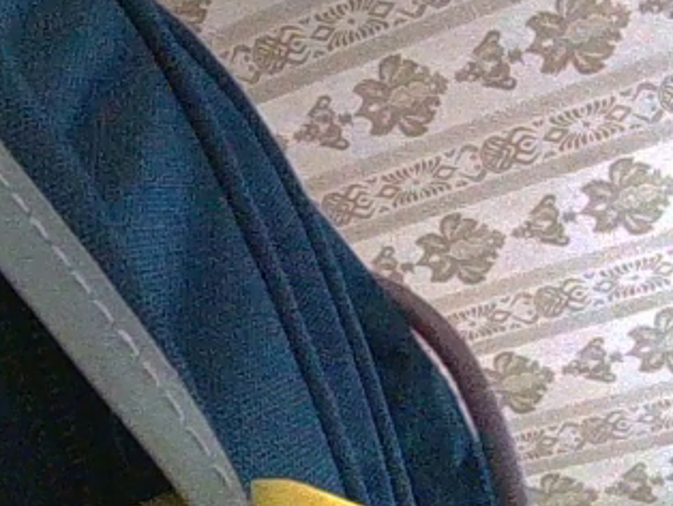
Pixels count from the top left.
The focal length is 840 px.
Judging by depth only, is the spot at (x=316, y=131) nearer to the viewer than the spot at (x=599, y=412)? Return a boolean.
true
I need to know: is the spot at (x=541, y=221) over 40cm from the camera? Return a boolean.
true
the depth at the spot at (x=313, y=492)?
approx. 8.5cm
